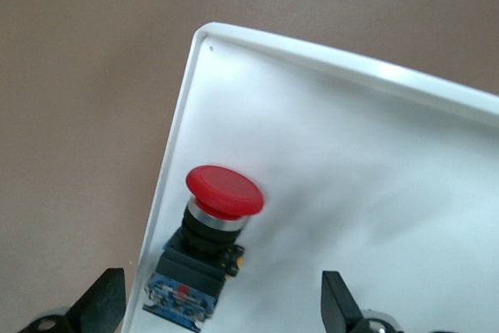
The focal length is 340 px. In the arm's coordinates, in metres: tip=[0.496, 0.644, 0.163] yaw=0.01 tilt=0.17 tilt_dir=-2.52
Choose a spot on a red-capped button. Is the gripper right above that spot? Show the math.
Red-capped button: at (225, 194)
Spot straight below the gripper: (226, 278)
Offset right in the picture ≈ 0.001 m
Offset up in the picture ≈ 0.044 m
Picture right, in the arm's axes = (cos(yaw), sin(yaw)) = (cos(0.01), sin(0.01)) = (1.000, 0.010)
Picture up, in the arm's axes = (-sin(yaw), cos(yaw)) = (-0.010, 1.000)
Move = offset right * picture right + offset up * picture up = 0.001 * (1.000, 0.010) + 0.044 * (-0.010, 1.000) = (0.001, 0.044) m
Target = tip + move = (0.496, 0.644) + (0.001, 0.044) = (0.497, 0.688) m
Length of the move = sqrt(0.001^2 + 0.044^2) = 0.044 m
Lined up (within 0.02 m)? 0.044 >= 0.02, so no
